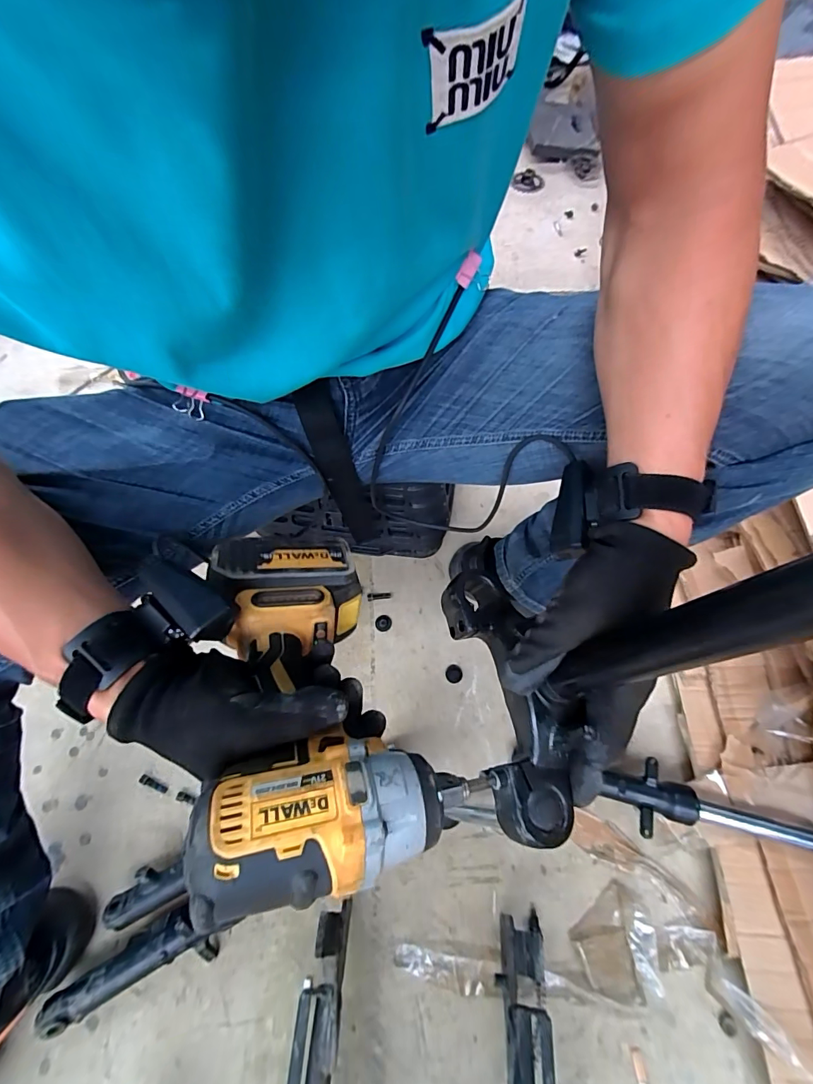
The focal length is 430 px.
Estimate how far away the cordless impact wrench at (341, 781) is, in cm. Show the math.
Opposite edges: (338, 546), (338, 898)
Actual span across the view: about 24.2 cm
Apparent span = 898 - 546 = 352 px
Depth = focal length * actual span / apparent span = 430 * 24.2 / 352 = 29.6 cm
